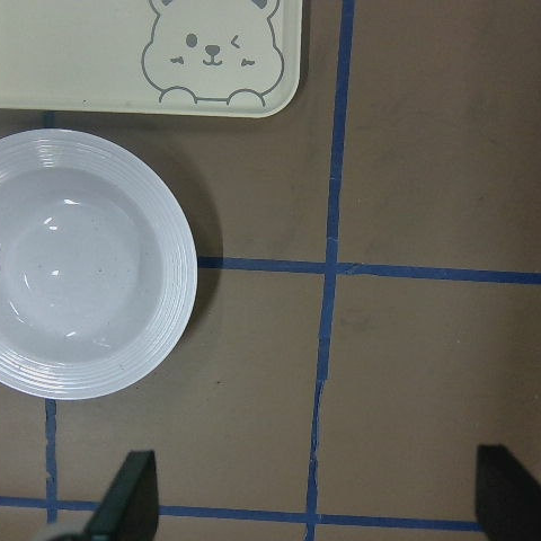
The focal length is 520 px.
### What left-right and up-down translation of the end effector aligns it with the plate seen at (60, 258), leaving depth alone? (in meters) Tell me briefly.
Jog 0.197 meters left and 0.035 meters up.

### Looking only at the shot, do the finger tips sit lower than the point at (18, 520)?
No.

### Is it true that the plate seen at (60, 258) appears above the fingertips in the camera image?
Yes.

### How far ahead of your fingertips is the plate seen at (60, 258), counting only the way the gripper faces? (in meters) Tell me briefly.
It's 0.297 meters.

